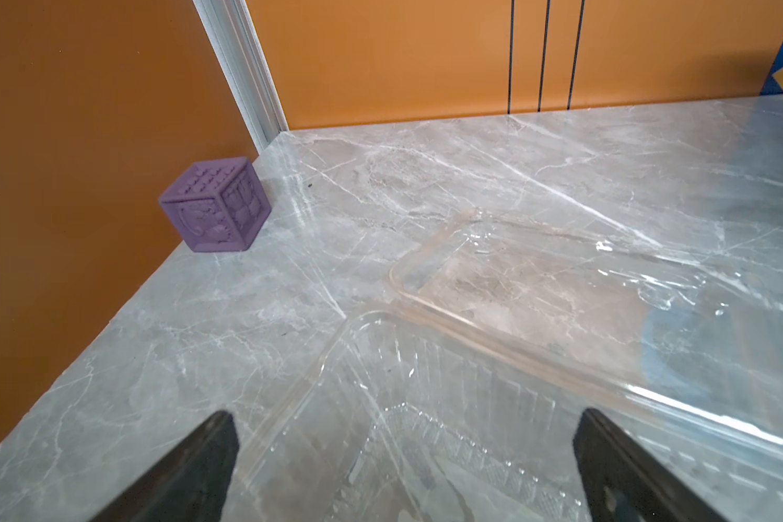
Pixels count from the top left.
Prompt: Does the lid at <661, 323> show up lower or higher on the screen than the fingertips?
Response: The lid at <661, 323> is higher in the shot.

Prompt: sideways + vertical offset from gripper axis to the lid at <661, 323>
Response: Go 0.143 meters right and 0.046 meters down.

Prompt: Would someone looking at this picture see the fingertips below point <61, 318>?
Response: Yep.

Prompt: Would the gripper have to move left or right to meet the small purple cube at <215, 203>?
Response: My answer: left.

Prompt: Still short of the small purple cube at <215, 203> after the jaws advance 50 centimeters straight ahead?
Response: nope

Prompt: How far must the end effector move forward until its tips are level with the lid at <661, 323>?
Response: 0.093 meters along the approach axis.

